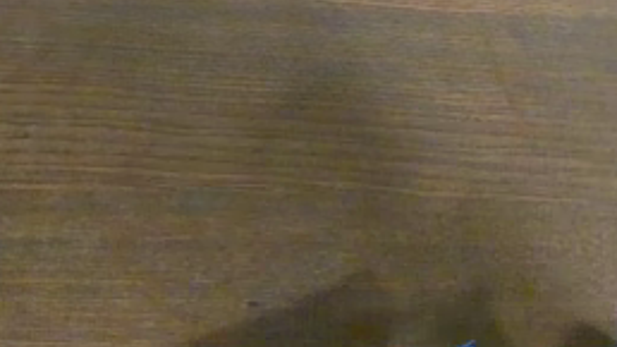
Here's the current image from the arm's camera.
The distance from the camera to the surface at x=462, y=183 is 39.6cm.
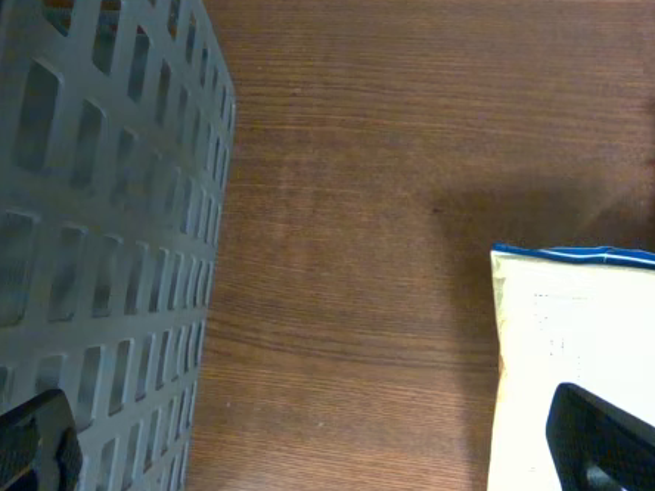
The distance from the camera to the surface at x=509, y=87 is 34.6cm.
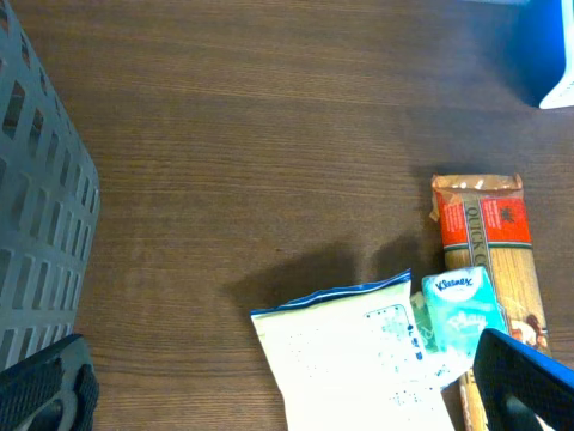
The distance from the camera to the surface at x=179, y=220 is 36.4cm.
